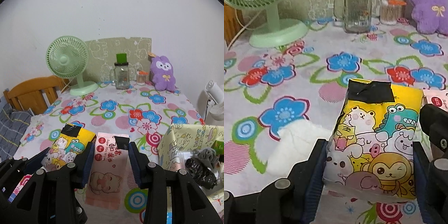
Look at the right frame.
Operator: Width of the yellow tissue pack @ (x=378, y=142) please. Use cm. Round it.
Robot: 4 centimetres
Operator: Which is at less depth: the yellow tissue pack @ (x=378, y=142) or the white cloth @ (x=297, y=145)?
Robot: The yellow tissue pack
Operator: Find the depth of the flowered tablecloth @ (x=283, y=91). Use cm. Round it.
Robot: 36 centimetres
